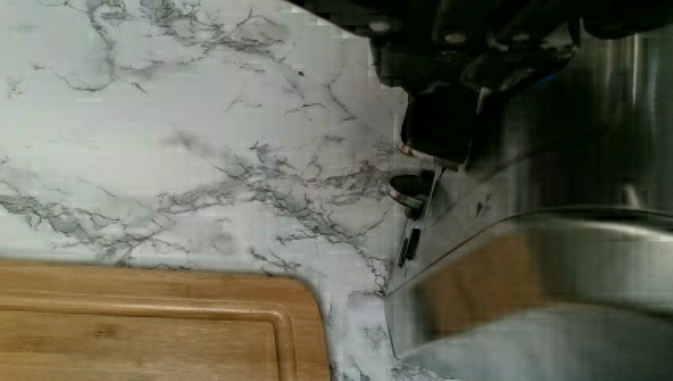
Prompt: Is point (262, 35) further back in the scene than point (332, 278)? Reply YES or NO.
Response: YES.

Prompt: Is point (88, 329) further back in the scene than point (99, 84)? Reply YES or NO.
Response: NO.

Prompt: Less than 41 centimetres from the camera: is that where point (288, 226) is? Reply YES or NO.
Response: YES.

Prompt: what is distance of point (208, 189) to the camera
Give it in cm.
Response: 30

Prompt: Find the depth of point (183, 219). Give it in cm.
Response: 29

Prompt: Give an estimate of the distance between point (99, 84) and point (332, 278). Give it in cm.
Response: 19

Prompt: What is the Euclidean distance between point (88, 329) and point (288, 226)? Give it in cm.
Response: 12

